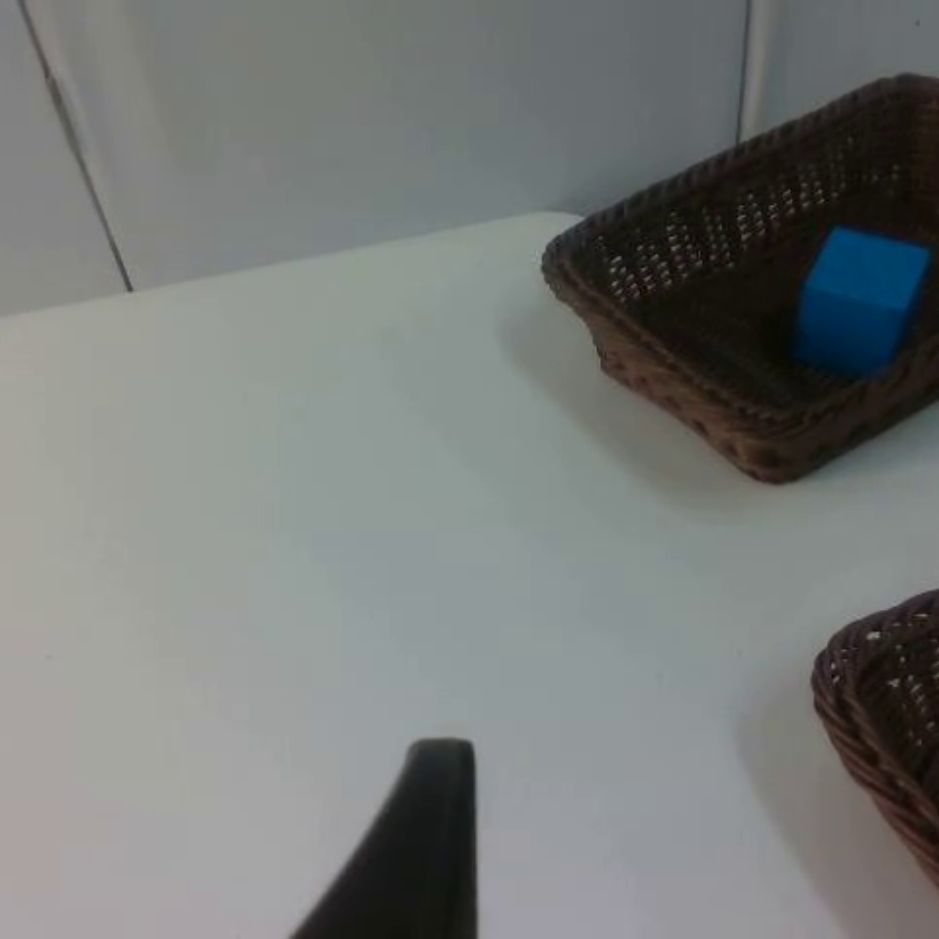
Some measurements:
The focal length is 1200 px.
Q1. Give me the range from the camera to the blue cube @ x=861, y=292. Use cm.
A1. The blue cube @ x=861, y=292 sits about 58.5 centimetres away.

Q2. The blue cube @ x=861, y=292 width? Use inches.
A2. About 2.1 inches across.

